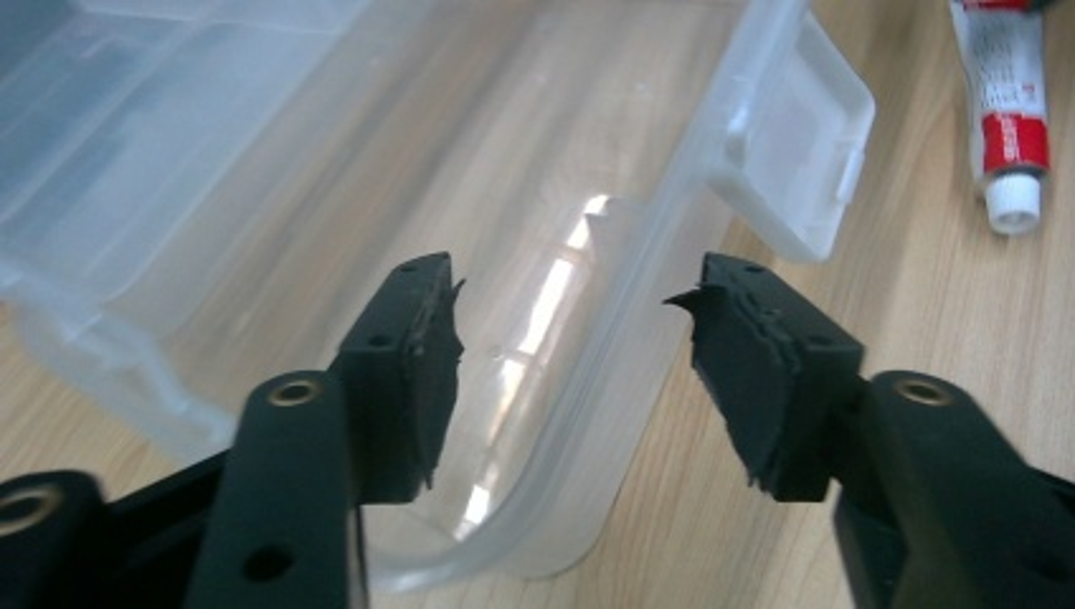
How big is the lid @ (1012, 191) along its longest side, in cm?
Roughly 2 centimetres.

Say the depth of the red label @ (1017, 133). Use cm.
Around 20 centimetres.

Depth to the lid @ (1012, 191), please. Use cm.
Roughly 20 centimetres.

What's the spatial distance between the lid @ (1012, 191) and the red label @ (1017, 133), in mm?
roughly 24 millimetres

